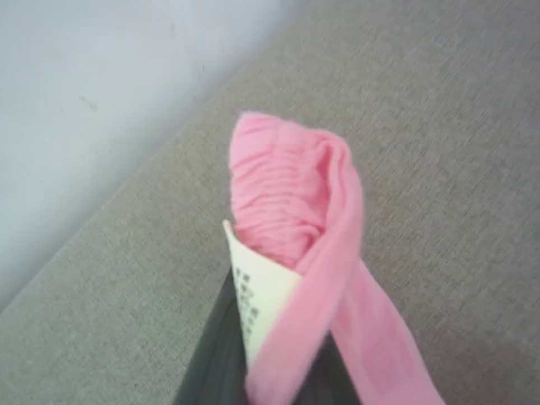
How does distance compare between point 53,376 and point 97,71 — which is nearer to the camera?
point 53,376

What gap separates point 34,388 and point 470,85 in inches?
15.37

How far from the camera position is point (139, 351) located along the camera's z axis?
0.592 ft

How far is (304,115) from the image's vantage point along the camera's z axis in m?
0.227

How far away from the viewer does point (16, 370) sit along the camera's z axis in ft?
0.627

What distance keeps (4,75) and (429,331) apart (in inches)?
13.43

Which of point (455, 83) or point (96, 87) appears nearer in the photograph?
point (455, 83)

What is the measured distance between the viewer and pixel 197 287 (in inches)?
7.45

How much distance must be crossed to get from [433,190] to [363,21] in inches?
7.29

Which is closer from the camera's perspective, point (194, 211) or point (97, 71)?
point (194, 211)

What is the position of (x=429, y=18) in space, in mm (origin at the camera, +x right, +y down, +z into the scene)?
(150, -174, 248)

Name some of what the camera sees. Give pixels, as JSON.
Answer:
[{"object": "gathered waistband", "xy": [278, 169]}, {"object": "white label", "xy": [258, 292]}]

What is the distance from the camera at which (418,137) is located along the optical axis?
0.668ft

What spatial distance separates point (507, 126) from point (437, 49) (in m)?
0.090

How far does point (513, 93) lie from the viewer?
0.679ft

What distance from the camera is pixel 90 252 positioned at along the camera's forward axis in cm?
21.6

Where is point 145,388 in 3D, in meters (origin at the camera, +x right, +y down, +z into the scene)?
(-0.076, 0.114, 0.172)

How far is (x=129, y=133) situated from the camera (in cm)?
32.7
